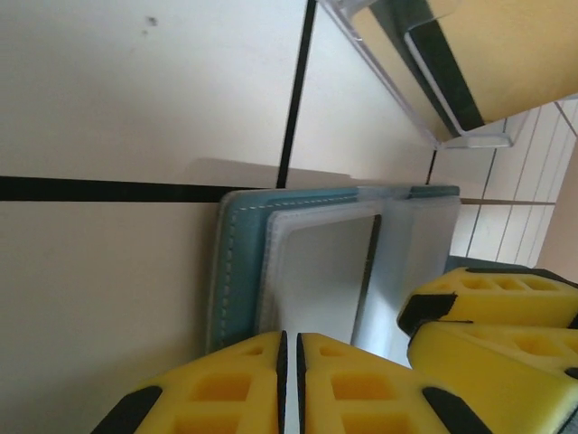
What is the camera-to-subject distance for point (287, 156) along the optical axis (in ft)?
0.323

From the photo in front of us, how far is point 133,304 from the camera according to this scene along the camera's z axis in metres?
0.076

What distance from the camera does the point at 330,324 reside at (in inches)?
4.73

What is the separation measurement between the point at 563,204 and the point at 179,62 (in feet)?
2.251

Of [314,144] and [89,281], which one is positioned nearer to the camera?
[89,281]

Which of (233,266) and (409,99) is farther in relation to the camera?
(409,99)

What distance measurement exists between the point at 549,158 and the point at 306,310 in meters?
0.421

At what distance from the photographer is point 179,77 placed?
71 mm

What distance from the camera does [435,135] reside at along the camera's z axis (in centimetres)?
15.4

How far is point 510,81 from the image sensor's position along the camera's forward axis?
123mm

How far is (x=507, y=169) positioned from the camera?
0.273 meters

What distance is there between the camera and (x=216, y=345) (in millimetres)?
87

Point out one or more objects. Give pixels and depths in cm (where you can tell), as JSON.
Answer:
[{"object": "tan card", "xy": [506, 54], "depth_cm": 11.1}, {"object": "clear plastic tray", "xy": [406, 108]}]

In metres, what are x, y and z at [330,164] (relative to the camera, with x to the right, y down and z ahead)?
(0.013, -0.017, 0.112)

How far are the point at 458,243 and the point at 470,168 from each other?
5.1 cm

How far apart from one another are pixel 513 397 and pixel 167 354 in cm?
8.6

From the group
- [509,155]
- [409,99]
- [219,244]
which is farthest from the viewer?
[509,155]

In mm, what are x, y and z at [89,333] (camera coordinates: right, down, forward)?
(-40, 23, 71)
